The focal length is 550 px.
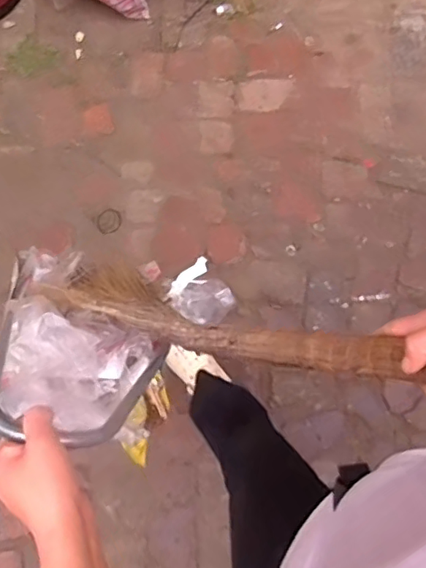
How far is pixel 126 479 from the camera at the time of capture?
1.432m

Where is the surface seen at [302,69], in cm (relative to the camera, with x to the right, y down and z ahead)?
(27.8, -66.7, 162.5)

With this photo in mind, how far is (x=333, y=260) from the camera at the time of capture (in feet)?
4.979

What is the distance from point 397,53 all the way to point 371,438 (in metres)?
1.109

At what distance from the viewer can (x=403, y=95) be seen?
1566mm

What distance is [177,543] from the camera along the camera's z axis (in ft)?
4.590

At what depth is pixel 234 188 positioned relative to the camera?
62.08 inches

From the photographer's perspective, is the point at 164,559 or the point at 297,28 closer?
the point at 164,559

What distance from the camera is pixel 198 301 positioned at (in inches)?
38.00

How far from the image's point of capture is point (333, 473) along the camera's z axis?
1410 millimetres

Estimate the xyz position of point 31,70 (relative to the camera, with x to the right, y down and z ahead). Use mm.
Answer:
(-565, -663, 1628)

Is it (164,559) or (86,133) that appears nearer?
(164,559)

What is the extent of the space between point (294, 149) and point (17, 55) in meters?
0.911

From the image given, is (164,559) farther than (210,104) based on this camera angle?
No

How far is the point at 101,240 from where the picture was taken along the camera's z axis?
5.141 feet

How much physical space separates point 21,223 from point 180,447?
78.2 cm

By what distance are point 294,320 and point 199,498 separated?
0.506m

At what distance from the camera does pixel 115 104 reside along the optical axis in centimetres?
160.5

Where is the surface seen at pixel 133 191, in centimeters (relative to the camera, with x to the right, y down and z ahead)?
(-23.7, -27.9, 159.9)

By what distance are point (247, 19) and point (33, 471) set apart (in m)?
1.561

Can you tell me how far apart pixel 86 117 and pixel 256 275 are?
0.703m
